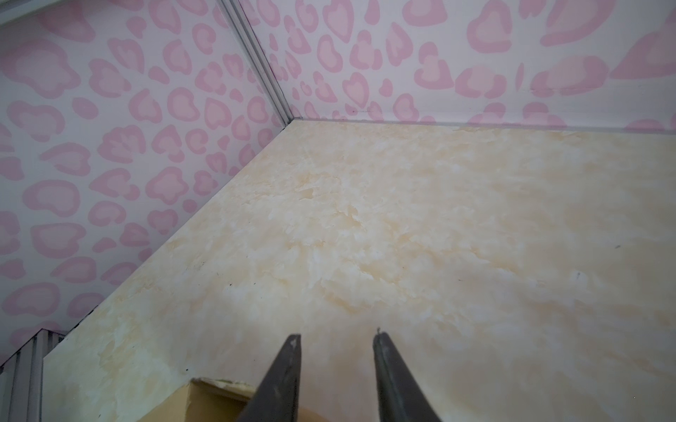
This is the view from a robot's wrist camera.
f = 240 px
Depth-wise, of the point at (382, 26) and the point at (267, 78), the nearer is the point at (382, 26).
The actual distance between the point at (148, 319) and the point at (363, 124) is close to 53.7 cm.
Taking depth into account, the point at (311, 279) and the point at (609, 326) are 29.3 cm apart.
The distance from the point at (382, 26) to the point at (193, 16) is 44.1 cm.
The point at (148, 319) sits 39.2 cm from the camera.
